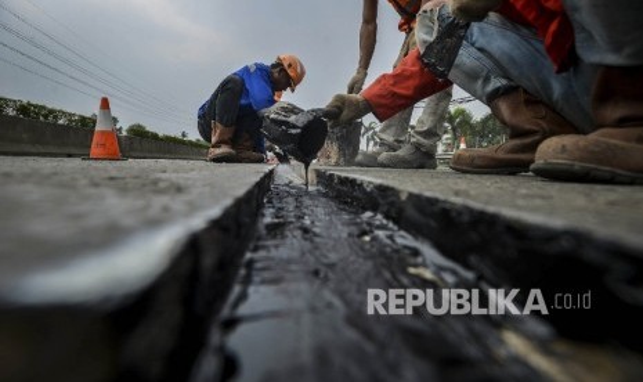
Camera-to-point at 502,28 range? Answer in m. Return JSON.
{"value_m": 1.26}
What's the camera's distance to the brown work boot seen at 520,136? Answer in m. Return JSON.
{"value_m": 1.25}
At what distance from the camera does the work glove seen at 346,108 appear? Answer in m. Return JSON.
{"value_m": 1.79}
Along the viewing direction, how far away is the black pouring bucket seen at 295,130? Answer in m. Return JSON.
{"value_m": 1.60}
